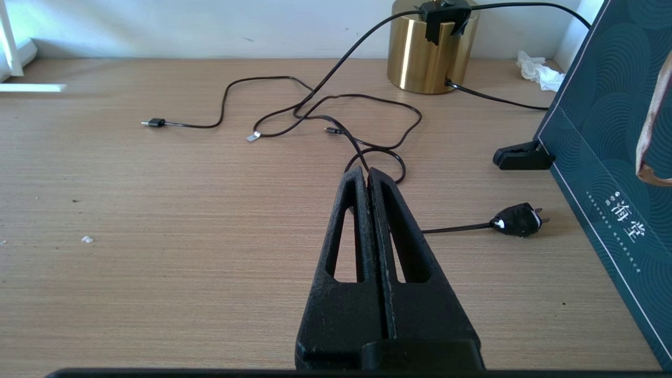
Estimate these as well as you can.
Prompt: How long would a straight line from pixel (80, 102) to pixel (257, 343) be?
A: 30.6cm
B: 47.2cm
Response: B

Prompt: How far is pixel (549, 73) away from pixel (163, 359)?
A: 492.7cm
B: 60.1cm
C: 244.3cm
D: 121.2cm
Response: B

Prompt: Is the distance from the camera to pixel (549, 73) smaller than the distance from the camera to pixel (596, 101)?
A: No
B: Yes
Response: A

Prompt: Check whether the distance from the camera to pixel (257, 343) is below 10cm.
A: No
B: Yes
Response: A

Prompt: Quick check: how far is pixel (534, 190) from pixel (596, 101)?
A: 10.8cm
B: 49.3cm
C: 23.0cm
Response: A

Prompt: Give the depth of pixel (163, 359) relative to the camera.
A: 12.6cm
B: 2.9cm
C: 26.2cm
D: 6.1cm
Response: C

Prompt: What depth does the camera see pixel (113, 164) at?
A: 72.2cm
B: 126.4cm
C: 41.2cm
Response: C

